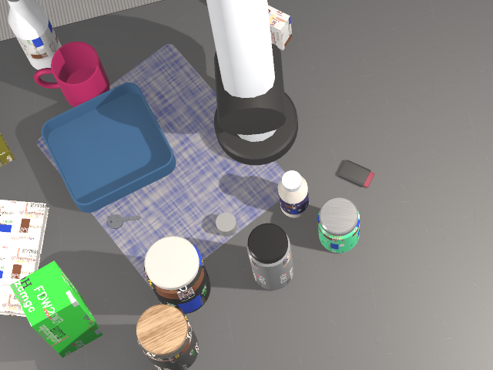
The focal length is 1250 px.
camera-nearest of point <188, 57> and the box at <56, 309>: The box at <56, 309>
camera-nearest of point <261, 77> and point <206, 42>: Point <261, 77>
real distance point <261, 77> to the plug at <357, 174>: 0.29 m
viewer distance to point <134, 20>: 2.13 m
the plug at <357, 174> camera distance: 1.99 m
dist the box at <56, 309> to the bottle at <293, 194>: 0.40 m
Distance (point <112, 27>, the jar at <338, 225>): 0.55 m
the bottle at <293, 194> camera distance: 1.90 m
